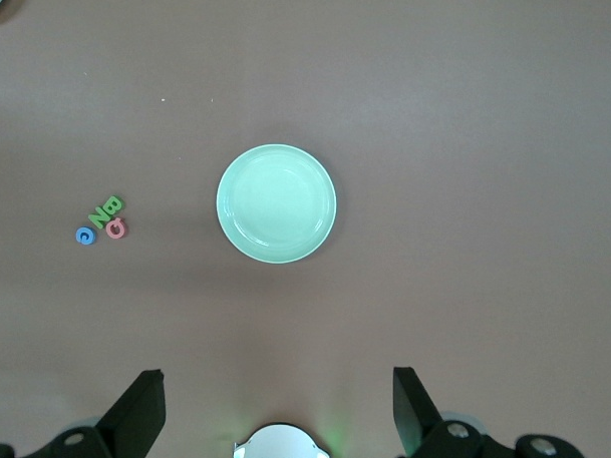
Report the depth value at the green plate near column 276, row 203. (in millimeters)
663mm
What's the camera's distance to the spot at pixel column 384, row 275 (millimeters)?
683mm
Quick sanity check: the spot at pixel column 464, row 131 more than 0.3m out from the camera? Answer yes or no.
Yes
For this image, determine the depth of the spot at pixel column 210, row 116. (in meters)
0.644m
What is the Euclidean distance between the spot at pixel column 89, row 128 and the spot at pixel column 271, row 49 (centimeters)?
33.4cm
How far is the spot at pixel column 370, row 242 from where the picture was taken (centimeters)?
67.3cm
